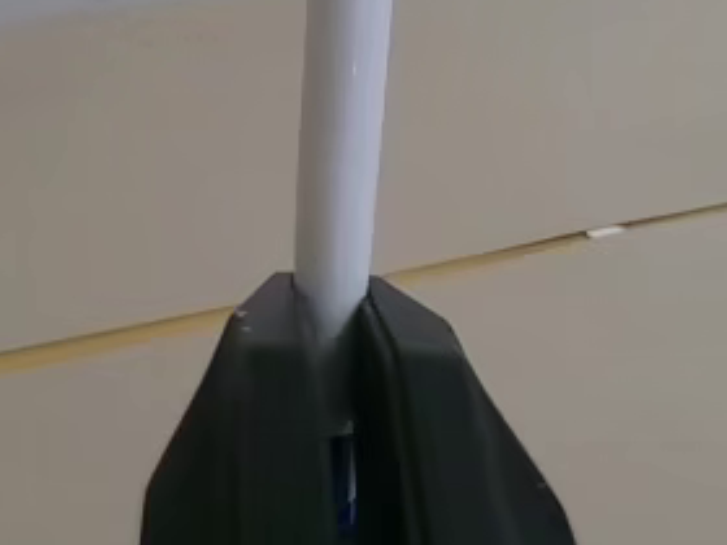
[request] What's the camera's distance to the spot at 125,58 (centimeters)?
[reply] 76.6 cm, roughly.
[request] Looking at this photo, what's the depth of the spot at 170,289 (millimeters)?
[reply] Looks like 471 mm.
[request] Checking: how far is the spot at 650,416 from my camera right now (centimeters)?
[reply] 38.1 cm or so.
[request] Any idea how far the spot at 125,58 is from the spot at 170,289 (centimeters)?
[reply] 35.3 cm or so.
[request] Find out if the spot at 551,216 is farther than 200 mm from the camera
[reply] yes
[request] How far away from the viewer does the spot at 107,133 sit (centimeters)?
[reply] The camera is 64.0 cm from the spot at 107,133.
